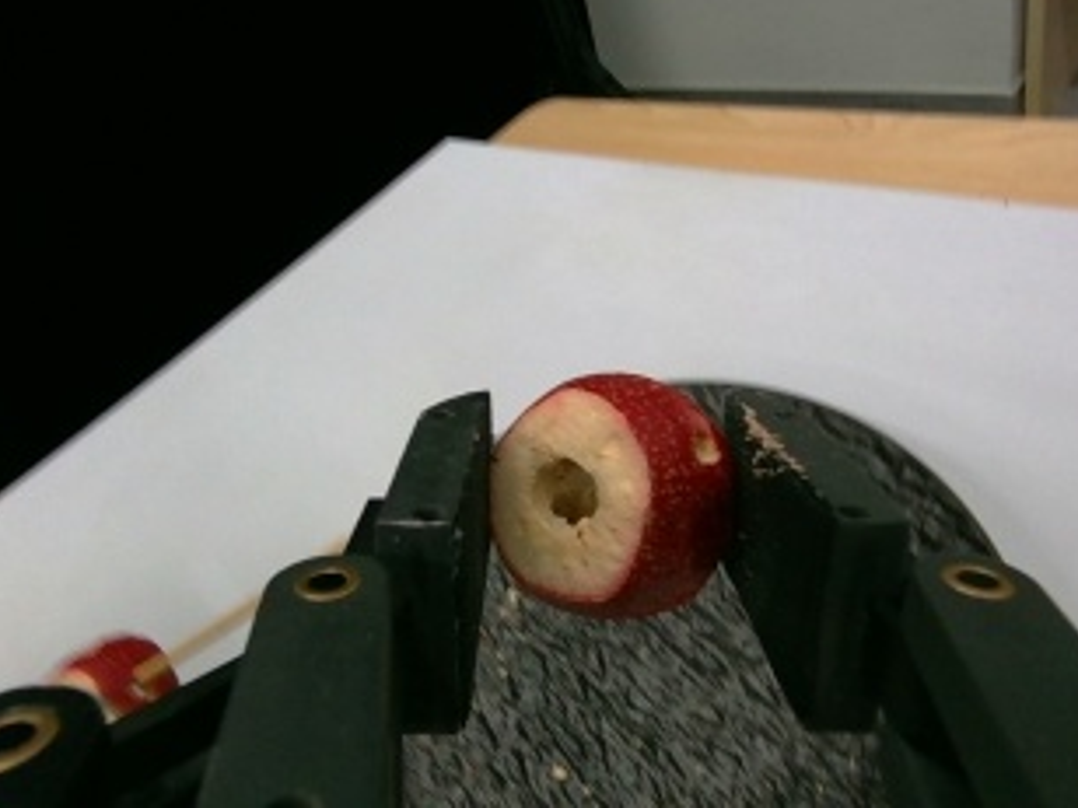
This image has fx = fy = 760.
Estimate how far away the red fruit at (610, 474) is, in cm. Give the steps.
Physical size ≈ 2.8 cm
Edges: (610, 376), (610, 617)
Apparent size = 617 − 376 = 241 px
Depth = focal length × physical size ÷ apparent size = 760 × 2.8 ÷ 241 = 8.8 cm
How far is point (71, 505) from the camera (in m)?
0.429
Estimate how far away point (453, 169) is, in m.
0.540
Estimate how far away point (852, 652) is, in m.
0.071
